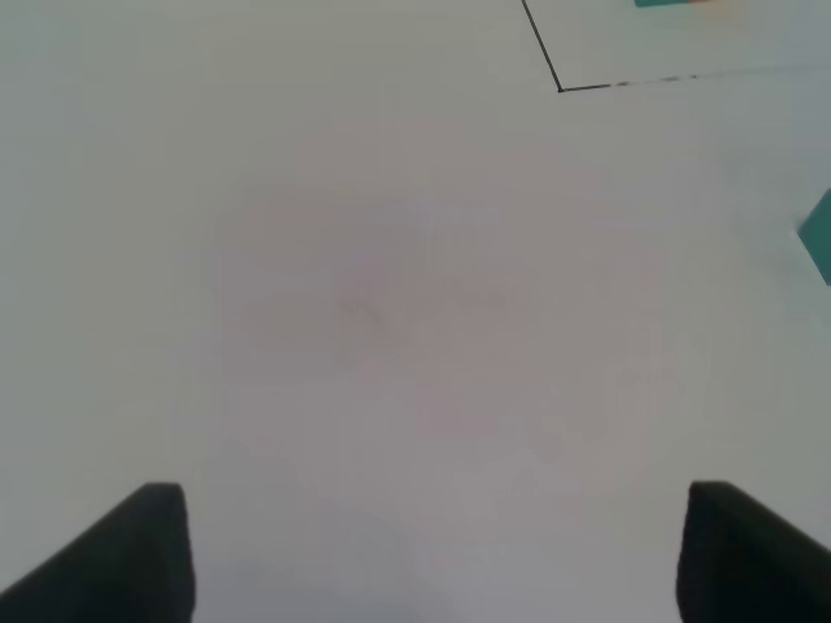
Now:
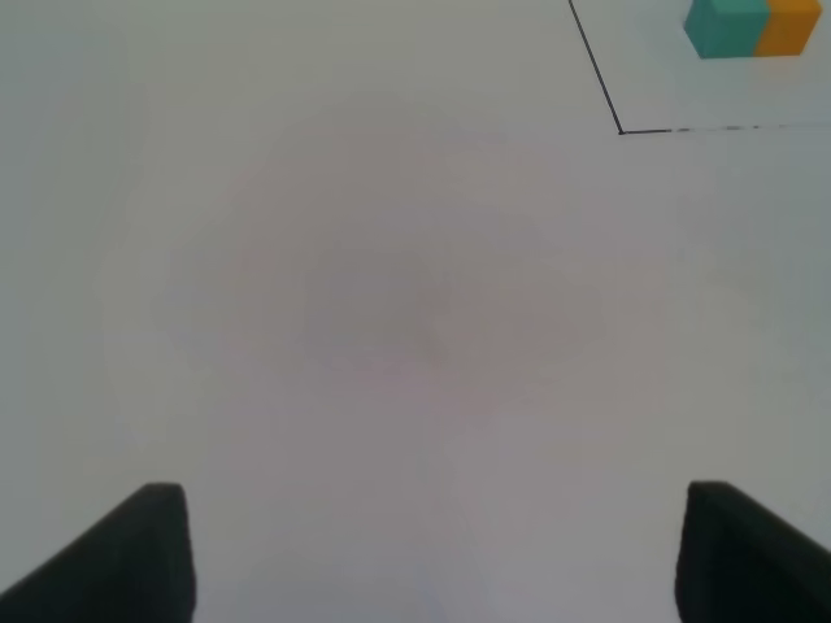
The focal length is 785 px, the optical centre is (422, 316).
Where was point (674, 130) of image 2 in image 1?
[613, 85]
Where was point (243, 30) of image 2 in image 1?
[162, 3]
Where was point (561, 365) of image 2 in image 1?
[515, 335]
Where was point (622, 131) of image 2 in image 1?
[561, 89]
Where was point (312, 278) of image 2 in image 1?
[256, 264]
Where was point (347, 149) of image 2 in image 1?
[282, 126]
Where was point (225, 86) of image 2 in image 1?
[148, 65]
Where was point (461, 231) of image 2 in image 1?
[406, 205]
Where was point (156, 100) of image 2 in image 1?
[76, 85]
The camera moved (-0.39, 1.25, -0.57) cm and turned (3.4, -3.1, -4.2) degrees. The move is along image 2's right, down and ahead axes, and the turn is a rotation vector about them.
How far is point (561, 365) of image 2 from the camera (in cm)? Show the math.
Same point in image 1: (515, 335)
Lens distortion: small
Without the rotation = (515, 335) rotated by (-3.4, 3.1, 4.2) degrees = (555, 390)
Disparity in y = 390 - 365 = 25 px
Pixels from centre = 390 - 316 = 74 px
Depth = (focal length · move down - pixels from centre · move ahead) / disparity = (785 · 1.25 - 74 · (-0.57)) / 25 = (981.25 - (-42.18)) / 25 = 1023.43 / 25 = 40.9 cm
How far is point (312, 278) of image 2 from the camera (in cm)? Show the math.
Same point in image 1: (256, 264)
Lens distortion: small
Without the rotation = (256, 264) rotated by (-3.4, 3.1, 4.2) degrees = (303, 301)
Disparity in y = 301 - 278 = 23 px
Pixels from centre = 301 - 316 = -15 px
Depth = (focal length · move down - pixels from centre · move ahead) / disparity = (785 · 1.25 - (-15) · (-0.57)) / 23 = (981.25 - 8.55) / 23 = 972.7 / 23 = 42.3 cm
